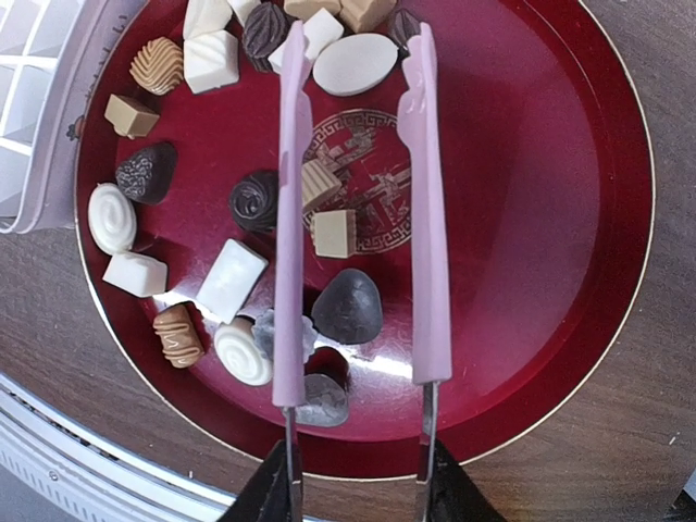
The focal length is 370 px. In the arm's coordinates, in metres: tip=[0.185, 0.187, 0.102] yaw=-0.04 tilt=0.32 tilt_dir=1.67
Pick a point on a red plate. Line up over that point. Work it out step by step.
Red plate: at (547, 163)
Going straight down, the gripper lands at: (367, 348)
Offset right in the picture ≈ 0.095 m
Offset up in the picture ≈ 0.093 m
Picture right, in the arm's axes = (cos(yaw), sin(yaw)) = (cos(-0.04), sin(-0.04)) = (0.999, -0.040)
Picture up, in the arm's axes = (-sin(yaw), cos(yaw)) = (0.040, 0.999)
Move = offset right × picture right + offset up × picture up = 0.095 × (0.999, -0.040) + 0.093 × (0.040, 0.999) = (0.099, 0.089) m
Goal = tip + move = (0.185, 0.187) + (0.099, 0.089) = (0.284, 0.276) m
Length of the move = √(0.099² + 0.089²) = 0.133 m
Lined up already (within 0.02 m)? 0.133 ≥ 0.02, so no
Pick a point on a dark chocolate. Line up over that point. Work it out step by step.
Dark chocolate: at (266, 27)
Going straight down, the gripper lands at: (367, 348)
Offset right in the picture ≈ -0.043 m
Offset up in the picture ≈ 0.158 m
Picture right, in the arm's axes = (cos(yaw), sin(yaw)) = (cos(-0.04), sin(-0.04)) = (0.999, -0.040)
Picture up, in the arm's axes = (-sin(yaw), cos(yaw)) = (0.040, 0.999)
Move = offset right × picture right + offset up × picture up = -0.043 × (0.999, -0.040) + 0.158 × (0.040, 0.999) = (-0.037, 0.160) m
Goal = tip + move = (0.185, 0.187) + (-0.037, 0.160) = (0.148, 0.347) m
Length of the move = √((-0.037)² + 0.160²) = 0.164 m
Lined up already (within 0.02 m)? 0.164 ≥ 0.02, so no
